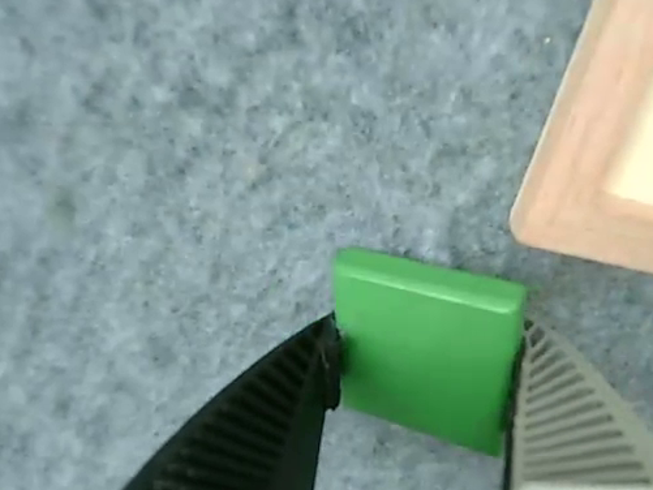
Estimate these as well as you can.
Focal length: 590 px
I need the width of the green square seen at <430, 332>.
3.3 centimetres

